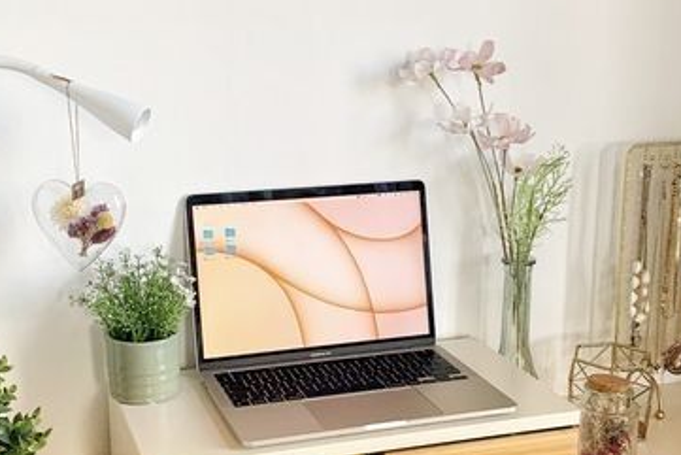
Can you tell how far the laptop located at 323,314 is from the camera, in metres? Tell me briefly. Answer: It's about 1.96 m away.
Find the depth of the spot at pixel 615,59. Answer in metres. Tell me briefly. Answer: The spot at pixel 615,59 sits about 2.05 m away.
Give the depth of the spot at pixel 8,335 relative to the camera. Answer in metres. Tell me briefly. Answer: Maybe 1.89 m.
